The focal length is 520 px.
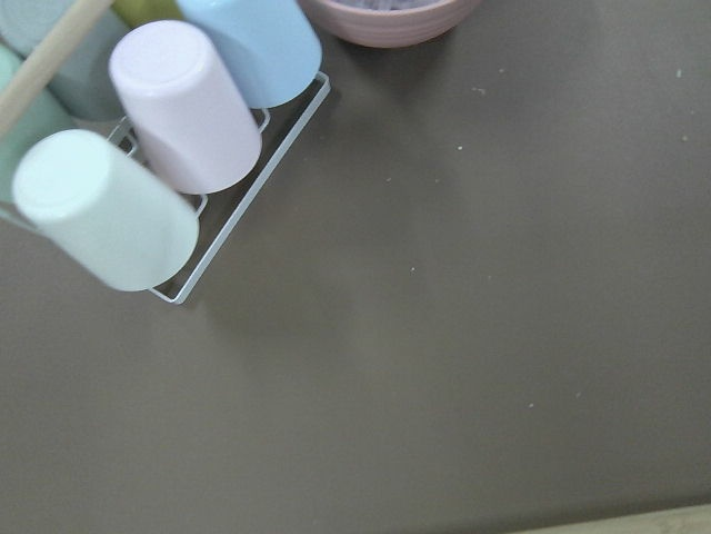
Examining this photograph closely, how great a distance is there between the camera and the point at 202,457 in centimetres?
38.7

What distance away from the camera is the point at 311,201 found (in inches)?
16.70

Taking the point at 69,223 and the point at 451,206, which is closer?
the point at 69,223

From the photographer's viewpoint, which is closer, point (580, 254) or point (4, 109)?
point (4, 109)

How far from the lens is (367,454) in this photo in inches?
15.01

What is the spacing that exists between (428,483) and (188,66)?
1.034ft

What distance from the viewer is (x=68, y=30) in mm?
266

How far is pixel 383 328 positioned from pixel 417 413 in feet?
0.221

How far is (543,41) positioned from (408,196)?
182mm

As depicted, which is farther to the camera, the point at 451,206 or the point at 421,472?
the point at 451,206

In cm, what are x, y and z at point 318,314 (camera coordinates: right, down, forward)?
(-3.0, 3.5, 40.5)

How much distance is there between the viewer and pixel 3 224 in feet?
1.425

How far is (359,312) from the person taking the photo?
0.403 meters

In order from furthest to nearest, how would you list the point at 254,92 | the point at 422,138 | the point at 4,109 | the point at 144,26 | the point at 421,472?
the point at 422,138
the point at 421,472
the point at 254,92
the point at 144,26
the point at 4,109

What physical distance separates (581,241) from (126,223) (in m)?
0.327

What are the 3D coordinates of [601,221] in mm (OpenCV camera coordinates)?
(194, -38, 408)

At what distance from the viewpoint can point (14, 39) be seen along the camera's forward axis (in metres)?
0.281

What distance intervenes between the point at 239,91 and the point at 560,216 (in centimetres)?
26.0

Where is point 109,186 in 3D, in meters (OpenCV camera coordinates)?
(-0.129, -0.044, 0.269)

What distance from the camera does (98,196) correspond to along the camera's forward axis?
0.266 metres

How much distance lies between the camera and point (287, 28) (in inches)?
12.39

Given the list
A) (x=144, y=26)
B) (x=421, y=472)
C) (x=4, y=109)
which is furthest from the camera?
(x=421, y=472)

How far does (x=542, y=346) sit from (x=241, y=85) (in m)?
0.283
